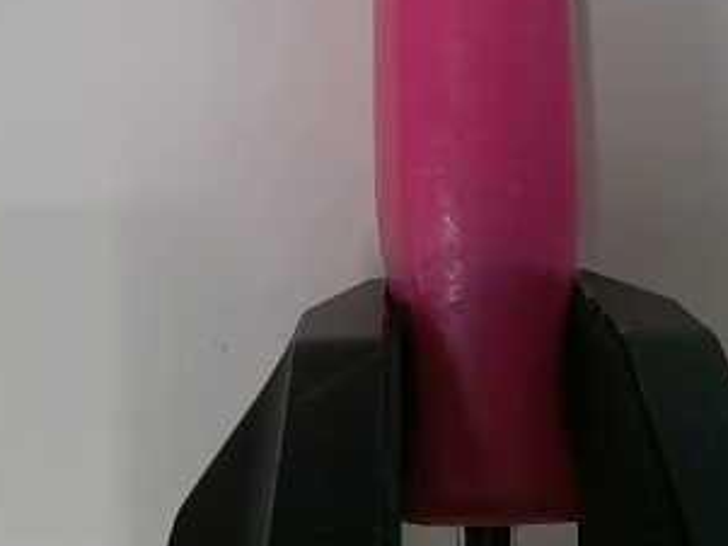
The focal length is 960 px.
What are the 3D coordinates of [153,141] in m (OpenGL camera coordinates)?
(-0.023, 0.015, -0.105)

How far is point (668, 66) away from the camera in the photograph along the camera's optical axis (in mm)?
107

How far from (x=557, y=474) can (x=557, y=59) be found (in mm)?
40

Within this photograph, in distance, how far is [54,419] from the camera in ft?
0.330

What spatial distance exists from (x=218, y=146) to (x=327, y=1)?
0.81 inches

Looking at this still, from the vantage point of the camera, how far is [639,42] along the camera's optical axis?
0.352ft

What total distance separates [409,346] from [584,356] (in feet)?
0.053

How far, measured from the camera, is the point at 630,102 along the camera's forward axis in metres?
0.105

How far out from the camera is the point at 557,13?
9.5 cm

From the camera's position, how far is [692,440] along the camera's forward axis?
0.066 metres

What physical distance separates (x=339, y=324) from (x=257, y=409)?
0.012 m

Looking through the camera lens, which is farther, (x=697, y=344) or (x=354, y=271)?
(x=354, y=271)

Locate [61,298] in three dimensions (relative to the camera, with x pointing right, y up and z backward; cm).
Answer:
(-3.2, -0.3, -10.3)

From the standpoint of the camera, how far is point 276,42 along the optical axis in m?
0.105

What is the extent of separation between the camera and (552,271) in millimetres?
89

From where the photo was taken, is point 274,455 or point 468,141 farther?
point 468,141

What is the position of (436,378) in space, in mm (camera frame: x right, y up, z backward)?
(7, -10, -88)

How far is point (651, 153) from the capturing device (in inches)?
4.08

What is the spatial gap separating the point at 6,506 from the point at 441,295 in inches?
1.96

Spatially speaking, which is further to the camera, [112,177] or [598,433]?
[112,177]
